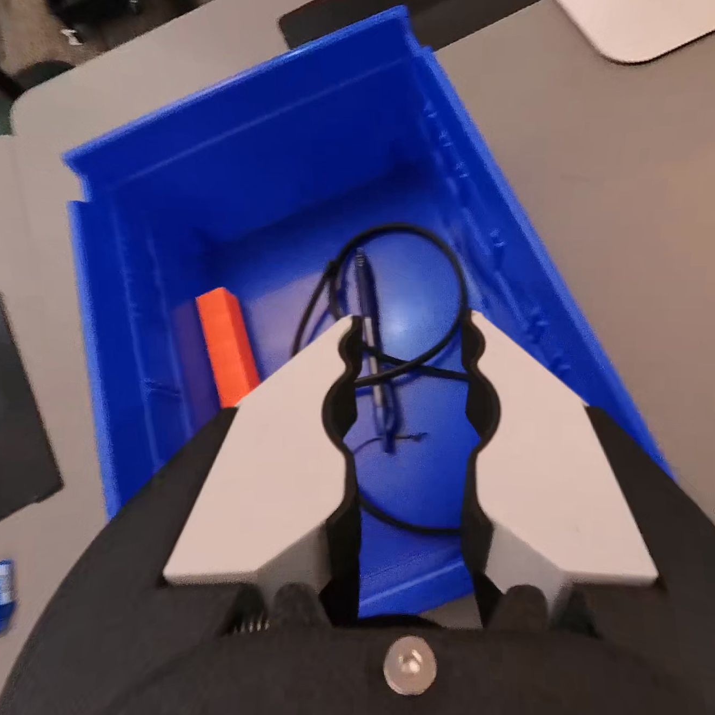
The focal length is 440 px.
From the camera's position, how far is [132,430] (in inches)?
8.87

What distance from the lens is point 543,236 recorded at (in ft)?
0.944

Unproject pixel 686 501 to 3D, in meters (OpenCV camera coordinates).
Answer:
(0.055, 0.024, 0.066)

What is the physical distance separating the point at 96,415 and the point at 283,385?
151 mm

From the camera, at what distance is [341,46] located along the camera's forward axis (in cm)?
25.2

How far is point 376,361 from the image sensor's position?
0.930ft

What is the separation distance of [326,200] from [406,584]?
0.890 feet

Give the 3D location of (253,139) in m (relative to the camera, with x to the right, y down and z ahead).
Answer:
(-0.063, -0.138, 0.288)

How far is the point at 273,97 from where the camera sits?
269 mm

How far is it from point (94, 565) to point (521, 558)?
6.3 centimetres

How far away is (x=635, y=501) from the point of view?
67mm

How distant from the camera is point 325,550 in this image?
0.070m

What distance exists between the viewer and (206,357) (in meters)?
0.308

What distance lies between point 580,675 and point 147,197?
0.331m

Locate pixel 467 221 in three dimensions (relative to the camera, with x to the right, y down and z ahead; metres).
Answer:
(0.067, -0.080, 0.251)

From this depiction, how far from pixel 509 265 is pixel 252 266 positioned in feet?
0.663

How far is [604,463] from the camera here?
0.074 m
